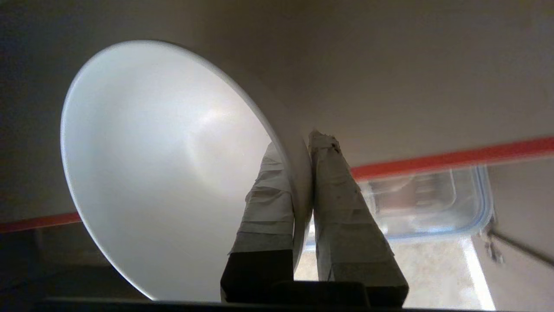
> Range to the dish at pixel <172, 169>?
170 millimeters
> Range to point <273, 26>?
205 millimeters
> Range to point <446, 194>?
339 millimeters
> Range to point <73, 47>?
280 millimeters
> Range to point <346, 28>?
190 millimeters
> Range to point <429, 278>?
599 millimeters
